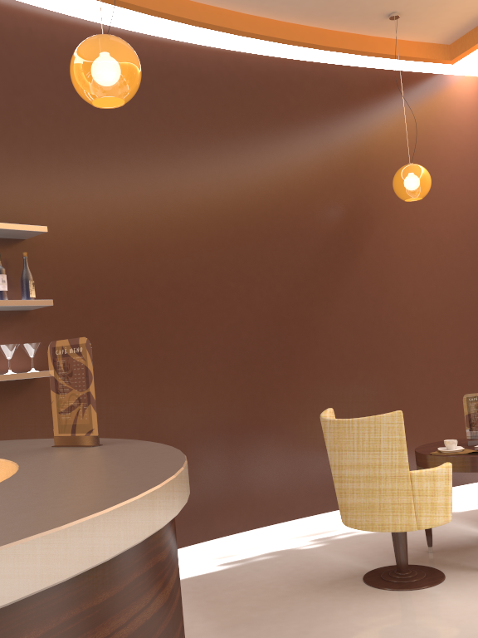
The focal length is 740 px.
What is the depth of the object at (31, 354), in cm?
443.4
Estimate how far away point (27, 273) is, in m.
4.409
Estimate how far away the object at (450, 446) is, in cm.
458.9
